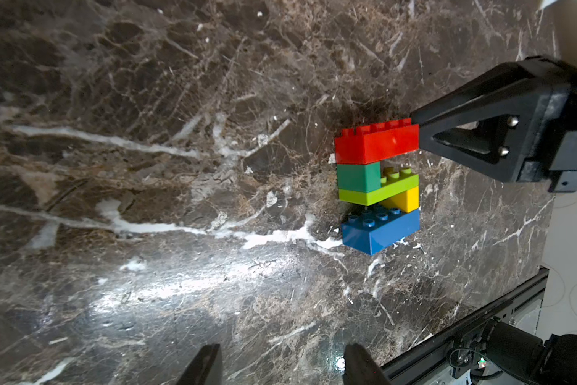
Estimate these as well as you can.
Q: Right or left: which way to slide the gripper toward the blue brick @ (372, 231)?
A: right
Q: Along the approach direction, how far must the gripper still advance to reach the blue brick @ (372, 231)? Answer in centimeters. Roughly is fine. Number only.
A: 11
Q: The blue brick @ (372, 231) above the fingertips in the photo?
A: yes
